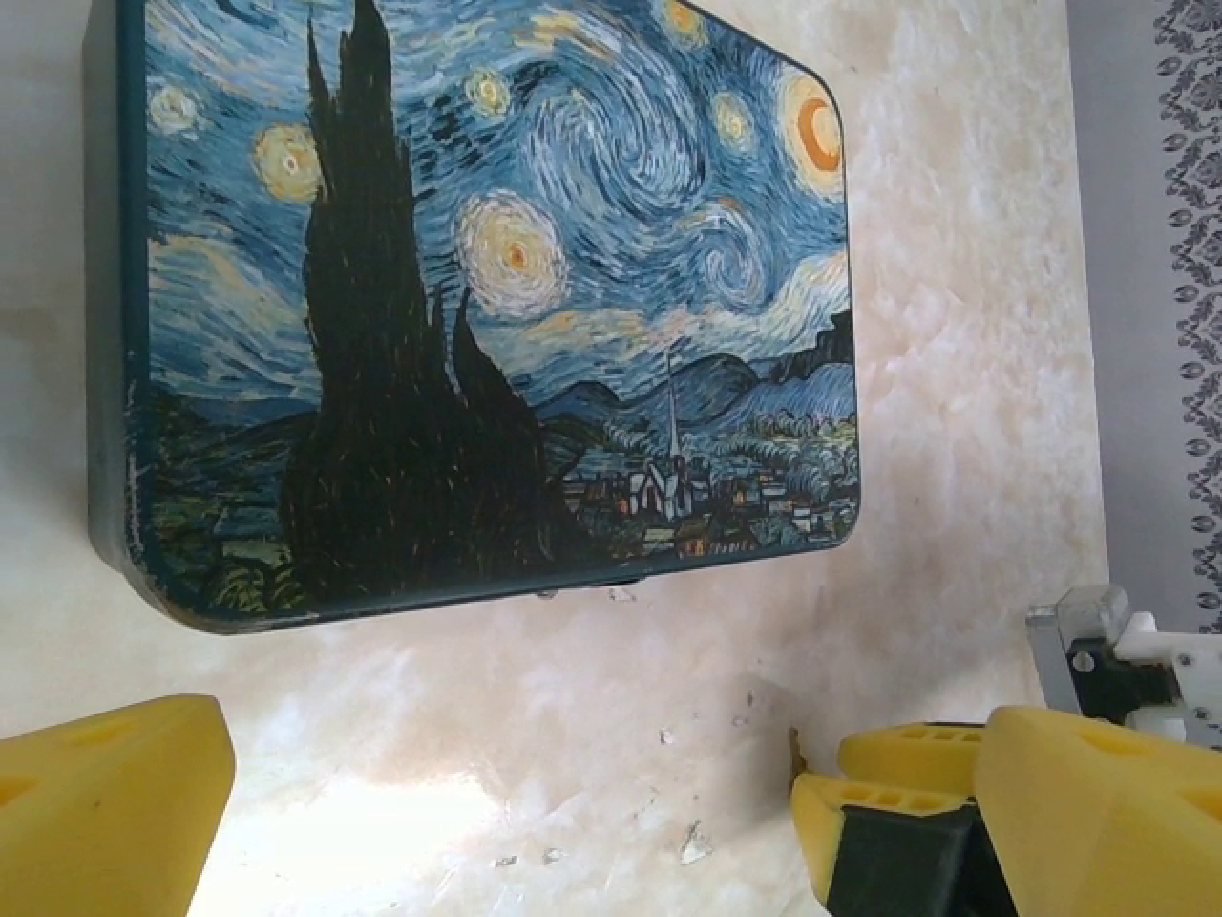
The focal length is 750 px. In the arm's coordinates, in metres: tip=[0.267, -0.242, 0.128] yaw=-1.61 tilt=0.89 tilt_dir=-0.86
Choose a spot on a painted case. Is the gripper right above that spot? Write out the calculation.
Painted case: pixel (478, 287)
Going straight down, the gripper lands at: (283, 642)
Gap right in the image ≈ 0.003 m
Gap up in the image ≈ 0.069 m
Image right, in the arm's axes = (cos(yaw), sin(yaw)) = (cos(-1.61), sin(-1.61)) = (-0.039, -0.999)
Image up, in the arm's axes = (-sin(yaw), cos(yaw)) = (0.999, -0.039)
Move = gap right × image right + gap up × image up = 0.003 × (-0.039, -0.999) + 0.069 × (0.999, -0.039) = (0.069, -0.006) m
New position = tip + move = (0.267, -0.242) + (0.069, -0.006) = (0.336, -0.248) m
Distance to move = √(0.069² + (-0.006)²) = 0.069 m
Lined up (within 0.02 m)? 0.069 ≥ 0.02, so no
